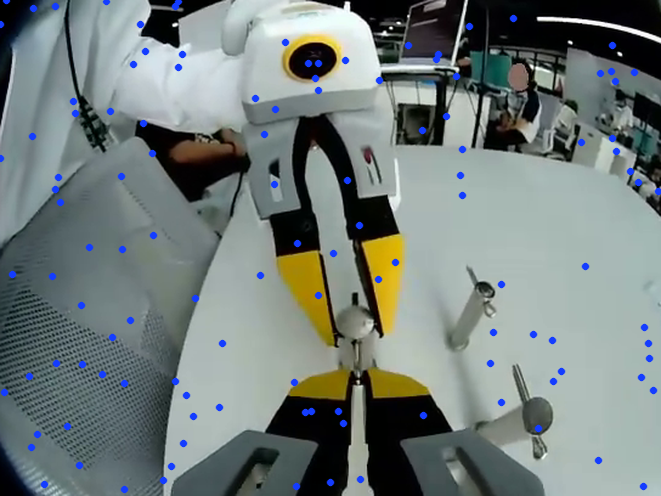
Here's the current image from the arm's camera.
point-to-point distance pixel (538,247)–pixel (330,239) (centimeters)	25.5
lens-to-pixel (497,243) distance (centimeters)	24.9
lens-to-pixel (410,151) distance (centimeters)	47.5
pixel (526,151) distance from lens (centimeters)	179.8
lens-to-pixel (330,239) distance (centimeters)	27.7
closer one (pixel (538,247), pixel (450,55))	pixel (538,247)
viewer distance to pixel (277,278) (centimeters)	24.1
